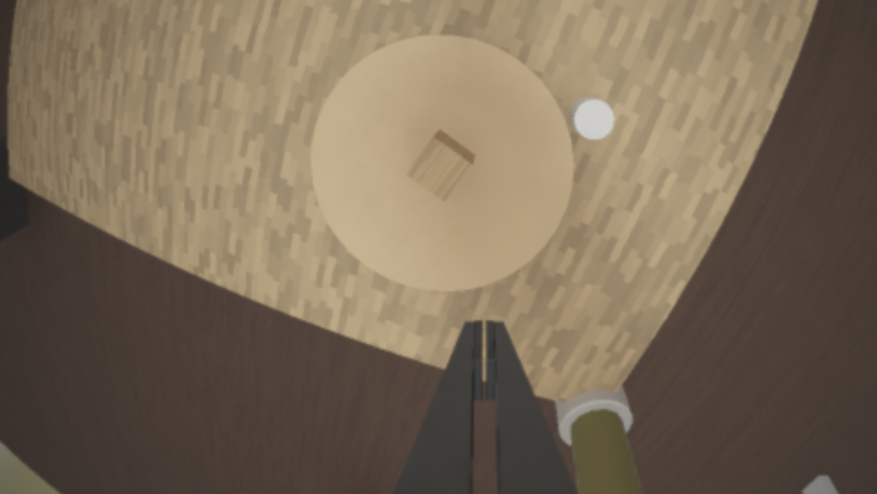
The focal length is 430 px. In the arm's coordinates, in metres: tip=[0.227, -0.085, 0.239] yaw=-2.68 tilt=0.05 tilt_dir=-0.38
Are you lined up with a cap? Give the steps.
Cap: at (592, 118)
Going straight down, the gripper lands at: (495, 144)
Error right in the image: about 0.077 m
Error up in the image: about 0.029 m
Image right, in the arm's axes = (cos(yaw), sin(yaw)) = (cos(-2.68), sin(-2.68)) = (-0.895, -0.445)
Image up, in the arm's axes = (-sin(yaw), cos(yaw)) = (0.445, -0.895)
Move = error right * image right + error up * image up = 0.077 * (-0.895, -0.445) + 0.029 * (0.445, -0.895) = (-0.056, -0.060) m
Target = tip + move = (0.227, -0.085) + (-0.056, -0.060) = (0.171, -0.145) m
Distance to move = sqrt((-0.056)^2 + (-0.060)^2) = 0.082 m
Lined up (within 0.02 m)? 0.082 >= 0.02, so no
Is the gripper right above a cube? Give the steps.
Cube: at (442, 165)
Going straight down, the gripper lands at: (495, 144)
Error right in the image: about -0.041 m
Error up in the image: about -0.010 m
Image right, in the arm's axes = (cos(yaw), sin(yaw)) = (cos(-2.68), sin(-2.68)) = (-0.895, -0.445)
Image up, in the arm's axes = (-sin(yaw), cos(yaw)) = (0.445, -0.895)
Move = error right * image right + error up * image up = -0.041 * (-0.895, -0.445) + (-0.010) * (0.445, -0.895) = (0.032, 0.027) m
Target = tip + move = (0.227, -0.085) + (0.032, 0.027) = (0.259, -0.058) m
Distance to move = sqrt(0.032^2 + 0.027^2) = 0.042 m
Lined up (within 0.02 m)? 0.042 >= 0.02, so no
